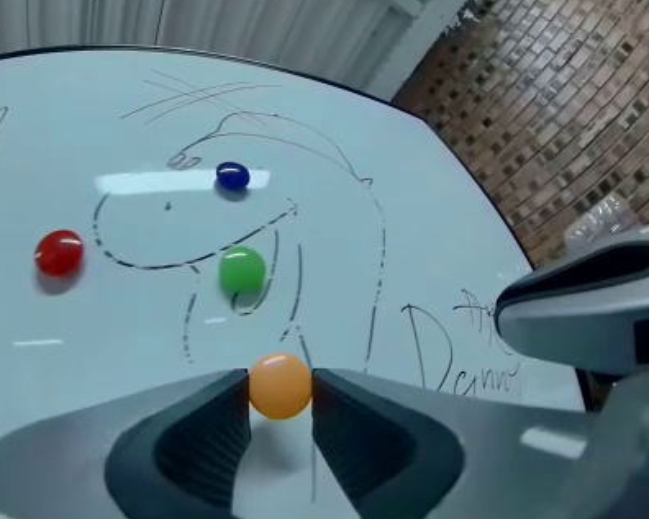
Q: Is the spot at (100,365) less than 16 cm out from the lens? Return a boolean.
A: true
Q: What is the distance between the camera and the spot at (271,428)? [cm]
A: Roughly 11.2 cm.
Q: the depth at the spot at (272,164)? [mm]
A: Looks like 214 mm.
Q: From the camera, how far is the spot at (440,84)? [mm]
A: About 1119 mm.
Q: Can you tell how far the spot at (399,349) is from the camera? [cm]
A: About 18.0 cm.
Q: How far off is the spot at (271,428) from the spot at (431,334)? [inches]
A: That's roughly 6.0 in.
